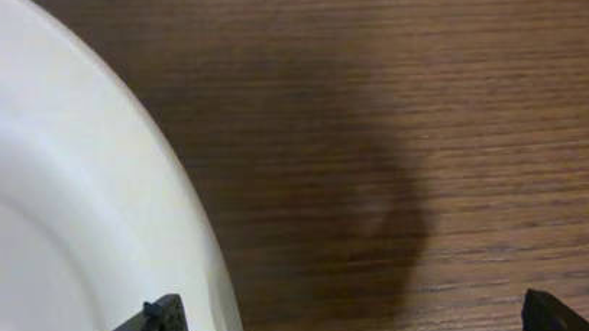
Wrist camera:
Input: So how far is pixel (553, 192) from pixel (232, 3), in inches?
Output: ~4 in
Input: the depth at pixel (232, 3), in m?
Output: Maybe 0.14 m.
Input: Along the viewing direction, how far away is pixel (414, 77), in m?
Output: Roughly 0.14 m.
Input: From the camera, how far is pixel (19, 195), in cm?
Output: Looks like 13 cm.
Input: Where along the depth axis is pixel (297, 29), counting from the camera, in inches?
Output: Pixel (297, 29) sits about 6 in away.
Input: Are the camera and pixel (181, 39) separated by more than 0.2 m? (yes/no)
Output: No.
